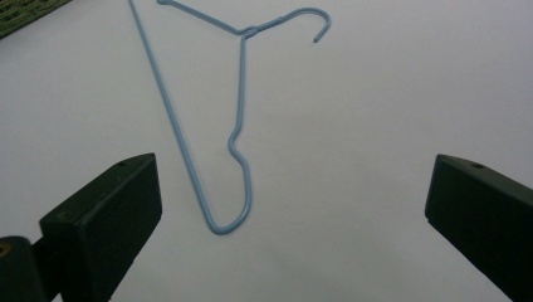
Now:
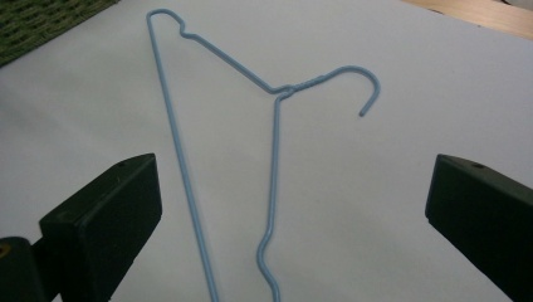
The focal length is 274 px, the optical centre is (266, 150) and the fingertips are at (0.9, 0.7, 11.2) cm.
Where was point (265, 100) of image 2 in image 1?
[232, 41]
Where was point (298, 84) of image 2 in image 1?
[260, 25]
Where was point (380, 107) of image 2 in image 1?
[332, 34]
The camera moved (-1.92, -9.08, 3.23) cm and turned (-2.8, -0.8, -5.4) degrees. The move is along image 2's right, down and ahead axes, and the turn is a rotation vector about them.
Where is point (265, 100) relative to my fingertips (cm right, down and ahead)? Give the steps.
Same point in image 1: (232, 41)
Lens distortion: small
With the camera's turn undone = (232, 41) rotated by (2.8, 0.8, 5.4) degrees = (246, 23)
Disparity in y = 23 - 100 = -77 px
Pixels from centre = 23 - 150 = -127 px
Depth = (focal length × move down - pixels from centre × move ahead) / disparity = (274 × (-9.08) - (-127) × 3.23) / (-77) = (-2487.92 - (-410.21)) / (-77) = -2077.71 / (-77) = 27.0 cm
Right of the camera = (x - centre x) × depth / focal length = (265 - 266) × 27.0 / 274 = -0.1 cm
Down from the camera = (y - centre y) × depth / focal length = (100 - 150) × 27.0 / 274 = -4.9 cm
Offset = (right, down, depth) - fingertips = (-0.1, -4.9, 27.0) - (0.9, 0.7, 11.2) = (-1.0, -5.6, 15.8) cm
Between the fingers? no
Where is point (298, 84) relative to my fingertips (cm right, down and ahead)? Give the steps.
Same point in image 1: (260, 25)
Lens distortion: small
With the camera's turn undone = (260, 25) rotated by (2.8, 0.8, 5.4) degrees = (276, 9)
Disparity in y = 9 - 84 = -75 px
Pixels from centre = 9 - 150 = -141 px
Depth = (focal length × move down - pixels from centre × move ahead) / disparity = (274 × (-9.08) - (-141) × 3.23) / (-75) = (-2487.92 - (-455.43)) / (-75) = -2032.49 / (-75) = 27.1 cm
Right of the camera = (x - centre x) × depth / focal length = (298 - 266) × 27.1 / 274 = 3.2 cm
Down from the camera = (y - centre y) × depth / focal length = (84 - 150) × 27.1 / 274 = -6.5 cm
Offset = (right, down, depth) - fingertips = (3.2, -6.5, 27.1) - (0.9, 0.7, 11.2) = (2.3, -7.2, 15.9) cm
Between the fingers? no
